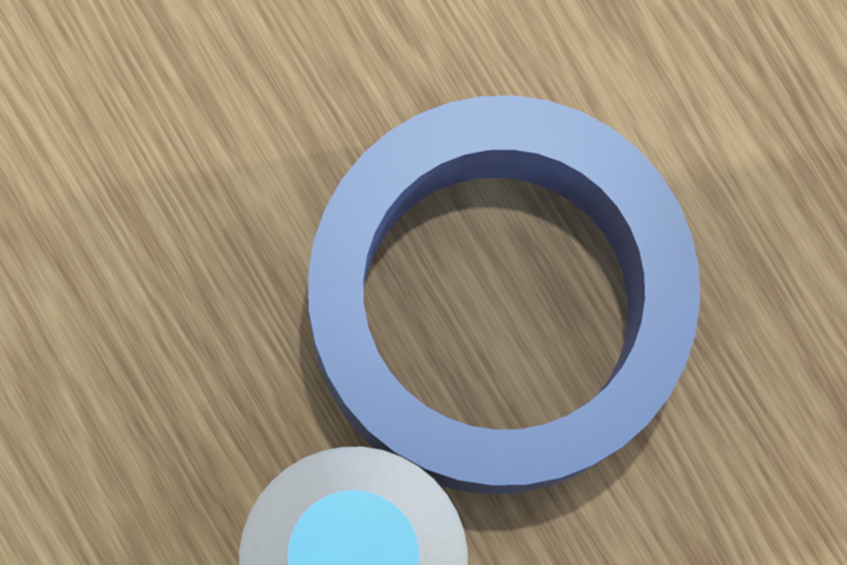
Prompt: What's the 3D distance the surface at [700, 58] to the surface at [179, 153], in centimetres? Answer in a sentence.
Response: Between the surface at [700, 58] and the surface at [179, 153], the distance is 15.3cm.

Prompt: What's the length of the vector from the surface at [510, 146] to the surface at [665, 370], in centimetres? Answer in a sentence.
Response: distance from the surface at [510, 146] to the surface at [665, 370] is roughly 7.3cm

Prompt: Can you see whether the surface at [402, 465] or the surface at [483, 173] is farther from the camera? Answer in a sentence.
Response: Of the surface at [402, 465] and the surface at [483, 173], the one sitting further away is the surface at [483, 173].

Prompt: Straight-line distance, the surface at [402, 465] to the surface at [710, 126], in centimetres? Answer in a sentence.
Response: A straight line from the surface at [402, 465] to the surface at [710, 126] would be 17.7cm long.

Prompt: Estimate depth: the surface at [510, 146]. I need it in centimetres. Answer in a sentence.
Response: In this image, the depth of the surface at [510, 146] is roughly 76.1cm.

